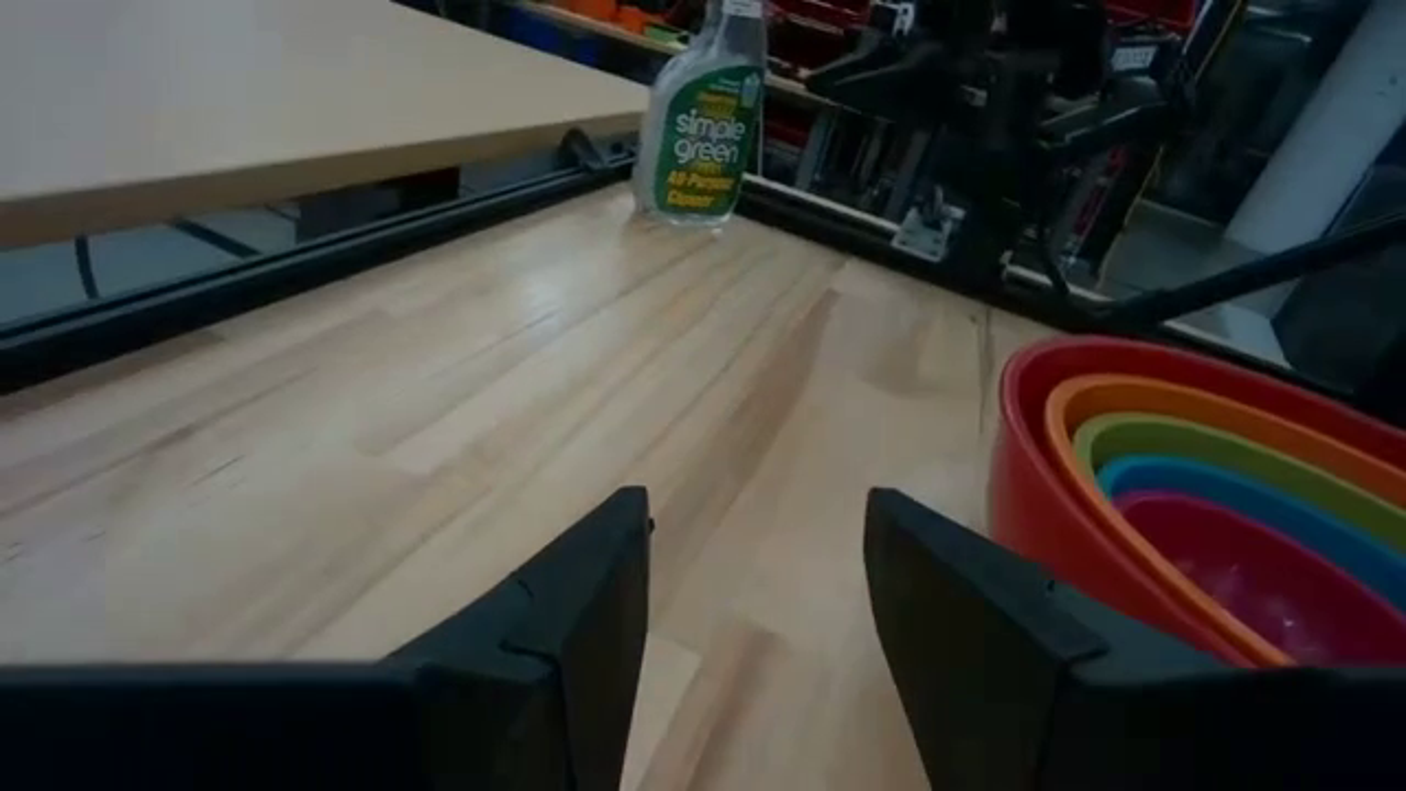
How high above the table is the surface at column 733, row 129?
0.09 metres
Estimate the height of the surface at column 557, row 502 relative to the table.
0.00 metres
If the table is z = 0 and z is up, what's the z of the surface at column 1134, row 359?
0.10 metres
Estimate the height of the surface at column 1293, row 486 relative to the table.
0.08 metres
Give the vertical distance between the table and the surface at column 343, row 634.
0.00 metres
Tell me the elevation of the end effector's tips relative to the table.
0.14 metres
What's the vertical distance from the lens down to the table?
0.21 metres
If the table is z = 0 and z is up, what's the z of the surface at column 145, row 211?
0.02 metres
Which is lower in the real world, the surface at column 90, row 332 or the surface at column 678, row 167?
the surface at column 90, row 332
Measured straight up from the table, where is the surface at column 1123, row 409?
0.09 metres
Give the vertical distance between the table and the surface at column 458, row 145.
0.03 metres
